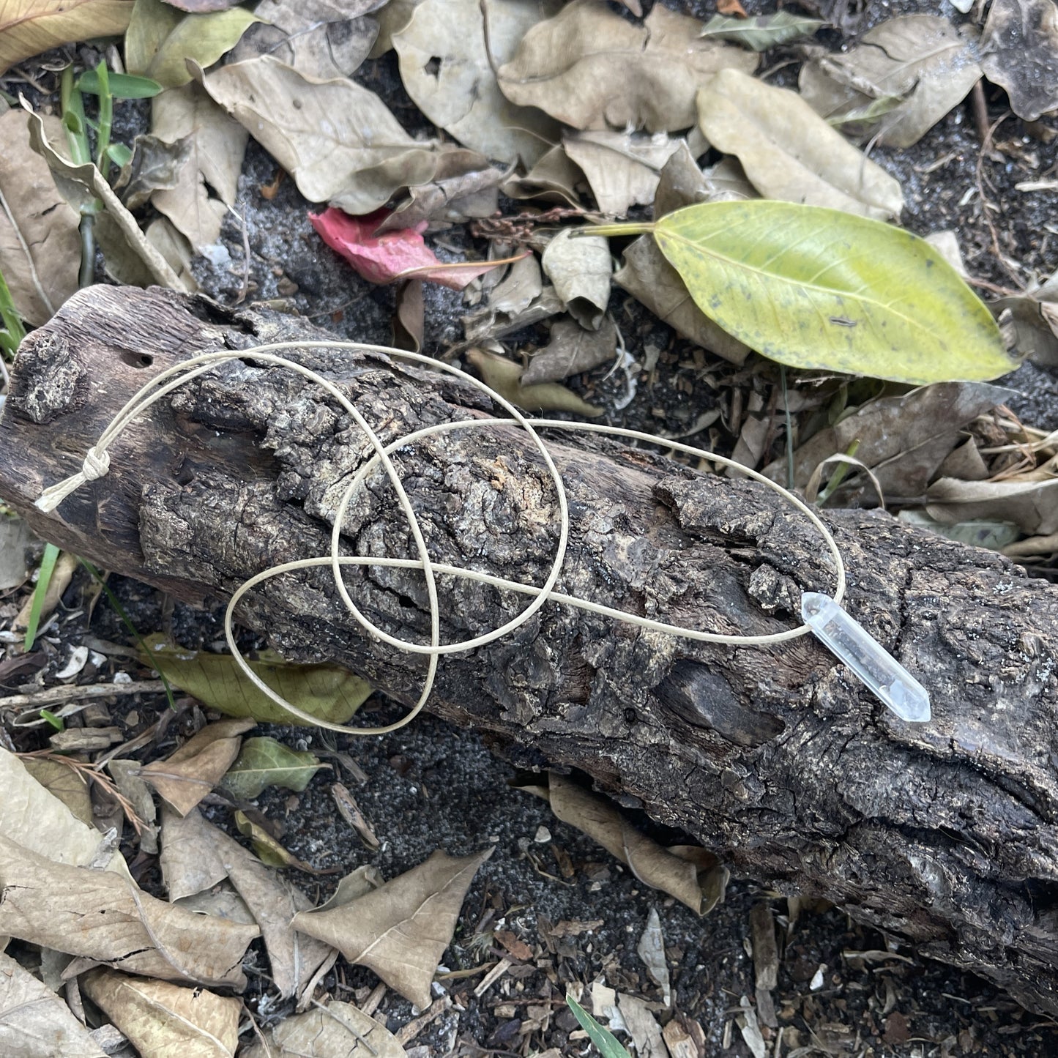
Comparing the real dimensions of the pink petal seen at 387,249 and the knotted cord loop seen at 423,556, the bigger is the knotted cord loop.
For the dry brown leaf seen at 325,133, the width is 1.4 in.
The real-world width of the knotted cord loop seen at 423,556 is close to 3.4 in.
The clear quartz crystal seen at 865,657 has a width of 0.3 in.
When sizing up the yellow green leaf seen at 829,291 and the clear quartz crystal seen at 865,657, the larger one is the yellow green leaf.
